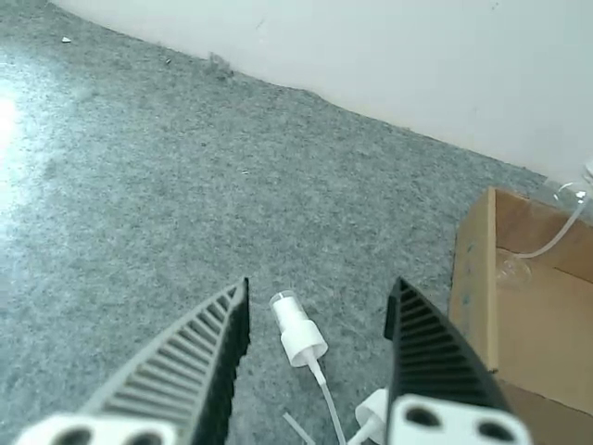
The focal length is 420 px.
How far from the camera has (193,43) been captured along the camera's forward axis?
1.744ft

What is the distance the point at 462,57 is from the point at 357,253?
25.2 centimetres

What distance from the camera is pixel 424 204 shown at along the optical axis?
436 mm

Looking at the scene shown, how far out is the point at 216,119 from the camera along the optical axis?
1.456 feet

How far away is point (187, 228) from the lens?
35.3 cm

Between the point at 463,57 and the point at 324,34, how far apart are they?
0.154 meters

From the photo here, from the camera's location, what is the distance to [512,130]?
485 millimetres

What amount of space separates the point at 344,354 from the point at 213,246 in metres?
0.135

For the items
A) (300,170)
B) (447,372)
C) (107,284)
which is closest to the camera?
(447,372)

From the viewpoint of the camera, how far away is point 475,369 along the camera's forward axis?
0.088 m

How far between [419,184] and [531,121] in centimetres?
15.1

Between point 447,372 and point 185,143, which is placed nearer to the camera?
point 447,372

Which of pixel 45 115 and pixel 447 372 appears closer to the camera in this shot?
pixel 447 372

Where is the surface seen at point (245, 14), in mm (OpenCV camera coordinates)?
(-52, -239, 491)

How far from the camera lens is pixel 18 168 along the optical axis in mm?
354

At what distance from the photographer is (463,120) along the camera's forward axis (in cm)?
49.7

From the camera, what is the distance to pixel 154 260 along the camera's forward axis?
330 millimetres

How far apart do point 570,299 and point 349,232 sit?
0.688 ft

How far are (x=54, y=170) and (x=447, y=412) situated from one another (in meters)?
0.374

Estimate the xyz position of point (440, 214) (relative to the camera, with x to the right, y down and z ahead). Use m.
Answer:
(0.155, -0.006, 0.434)

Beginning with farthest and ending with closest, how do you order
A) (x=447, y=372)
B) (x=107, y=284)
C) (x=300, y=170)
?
(x=300, y=170)
(x=107, y=284)
(x=447, y=372)

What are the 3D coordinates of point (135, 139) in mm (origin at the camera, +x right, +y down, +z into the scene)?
(-147, -77, 402)

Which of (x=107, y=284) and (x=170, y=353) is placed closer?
(x=170, y=353)
